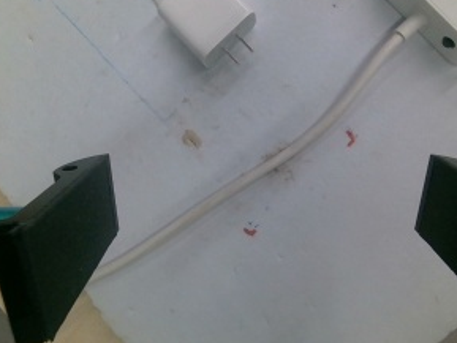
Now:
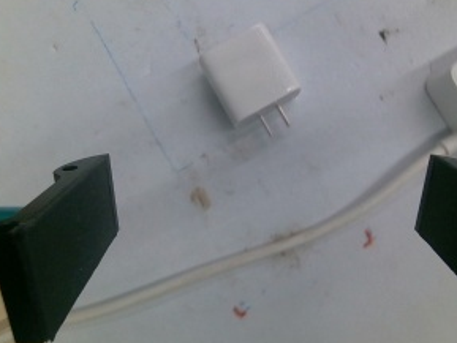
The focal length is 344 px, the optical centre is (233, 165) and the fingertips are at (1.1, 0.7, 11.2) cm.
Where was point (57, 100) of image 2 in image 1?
[44, 84]
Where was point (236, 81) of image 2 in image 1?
[194, 22]
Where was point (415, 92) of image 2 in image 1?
out of view
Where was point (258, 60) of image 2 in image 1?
out of view
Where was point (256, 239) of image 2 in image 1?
[250, 163]
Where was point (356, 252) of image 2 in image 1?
[342, 152]
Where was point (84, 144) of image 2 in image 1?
[77, 117]
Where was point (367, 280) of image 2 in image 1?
[358, 175]
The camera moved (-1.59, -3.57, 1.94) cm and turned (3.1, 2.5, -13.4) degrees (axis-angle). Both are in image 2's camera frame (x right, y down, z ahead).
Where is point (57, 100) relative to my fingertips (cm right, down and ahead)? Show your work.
In image 1: (44, 84)
Lens distortion: small
Corrected for the turn = (44, 84) rotated by (-3.1, -2.5, 13.4) degrees = (49, 58)
Shift in y = 58 − 100 = -42 px
Pixels from centre = 58 − 165 = -107 px
Depth = (focal length × move down − pixels from centre × move ahead) / shift = (344 × (-3.57) − (-107) × 1.94) / (-42) = (-1228.08 − (-207.58)) / (-42) = -1020.5 / (-42) = 24.3 cm
Right of the camera ≈ -12.6 cm
Down from the camera ≈ -4.6 cm
Offset = (right, down, depth) − fingertips = (-12.6, -4.6, 24.3) − (1.1, 0.7, 11.2) = (-13.7, -5.3, 13.1) cm
Would the fingertips close on that exact spot? no
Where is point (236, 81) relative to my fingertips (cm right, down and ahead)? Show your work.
In image 1: (194, 22)
Lens distortion: small
Corrected for the turn = (194, 22) rotated by (-3.1, -2.5, 13.4) degrees = (211, 36)
Shift in y = 36 − 81 = -45 px
Pixels from centre = 36 − 165 = -129 px
Depth = (focal length × move down − pixels from centre × move ahead) / shift = (344 × (-3.57) − (-129) × 1.94) / (-45) = (-1228.08 − (-250.26)) / (-45) = -977.82 / (-45) = 21.7 cm
Right of the camera = (x − centre x) × depth / focal length = (236 − 233) × 21.7 / 344 = 0.2 cm
Down from the camera = (y − centre y) × depth / focal length = (81 − 165) × 21.7 / 344 = -5.3 cm
Offset = (right, down, depth) − fingertips = (0.2, -5.3, 21.7) − (1.1, 0.7, 11.2) = (-0.9, -6.0, 10.5) cm
Would the fingertips close on that exact spot? no
